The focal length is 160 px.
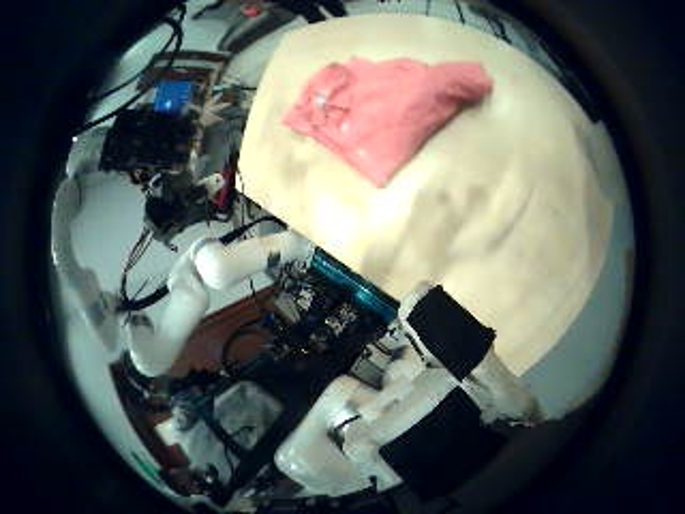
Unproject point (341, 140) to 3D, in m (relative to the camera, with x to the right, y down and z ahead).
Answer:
(0.009, -0.233, 0.293)

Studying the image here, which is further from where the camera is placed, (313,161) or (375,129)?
(313,161)

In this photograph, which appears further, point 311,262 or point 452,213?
point 311,262

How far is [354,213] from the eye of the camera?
0.362 metres

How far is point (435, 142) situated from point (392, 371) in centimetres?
42.4

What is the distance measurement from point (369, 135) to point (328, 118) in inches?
4.41

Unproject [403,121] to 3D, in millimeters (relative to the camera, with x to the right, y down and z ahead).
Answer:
(112, -223, 211)

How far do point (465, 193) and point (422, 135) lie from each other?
12.6 centimetres

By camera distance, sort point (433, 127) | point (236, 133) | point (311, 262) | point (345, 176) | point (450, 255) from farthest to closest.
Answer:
1. point (236, 133)
2. point (311, 262)
3. point (345, 176)
4. point (450, 255)
5. point (433, 127)

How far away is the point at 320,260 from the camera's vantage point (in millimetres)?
523

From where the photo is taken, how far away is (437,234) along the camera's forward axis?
0.904ft

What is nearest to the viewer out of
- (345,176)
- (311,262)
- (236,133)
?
(345,176)

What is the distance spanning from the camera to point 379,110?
22.0 cm

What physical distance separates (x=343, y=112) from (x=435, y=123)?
0.590ft

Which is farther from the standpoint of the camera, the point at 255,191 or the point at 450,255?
the point at 255,191

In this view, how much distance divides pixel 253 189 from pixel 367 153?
0.475m

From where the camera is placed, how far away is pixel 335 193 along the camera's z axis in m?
0.375

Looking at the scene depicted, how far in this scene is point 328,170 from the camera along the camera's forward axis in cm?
36.6

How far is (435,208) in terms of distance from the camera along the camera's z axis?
0.266 meters

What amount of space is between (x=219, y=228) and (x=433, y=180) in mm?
2468

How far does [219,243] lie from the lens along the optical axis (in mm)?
333

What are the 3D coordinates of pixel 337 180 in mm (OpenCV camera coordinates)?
(0, -169, 362)

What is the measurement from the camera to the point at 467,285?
0.856 ft
